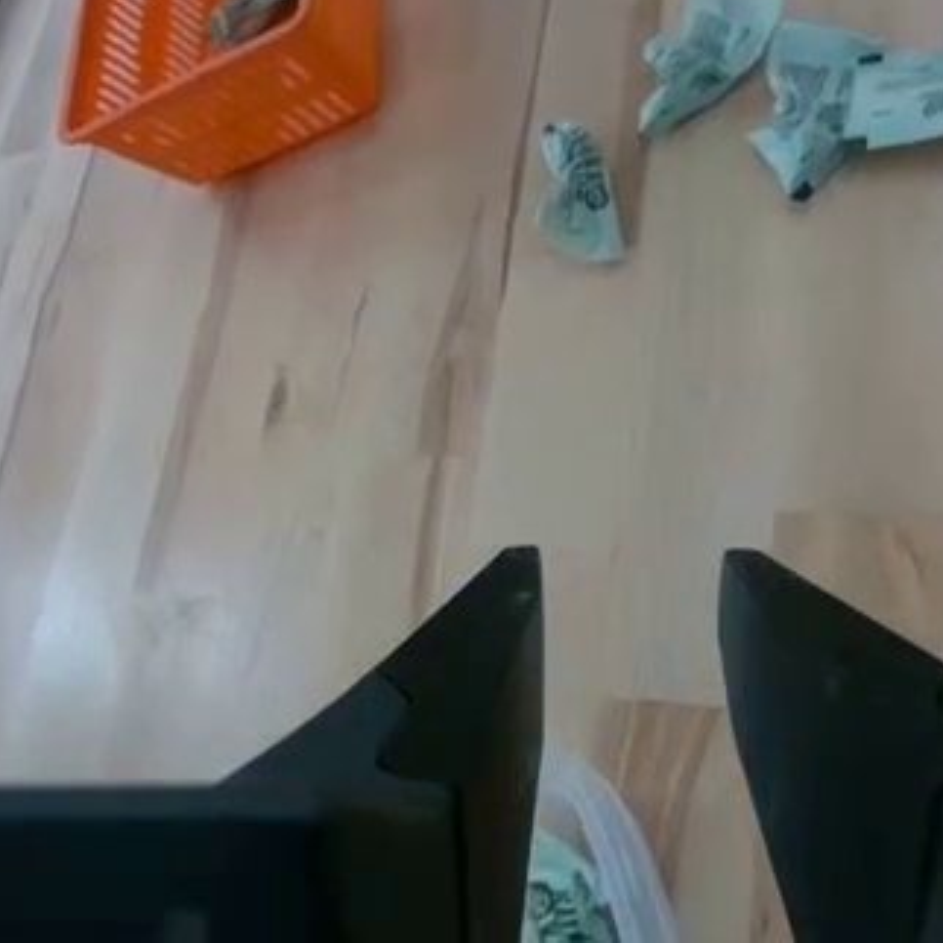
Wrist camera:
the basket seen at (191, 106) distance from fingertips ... 288 millimeters.
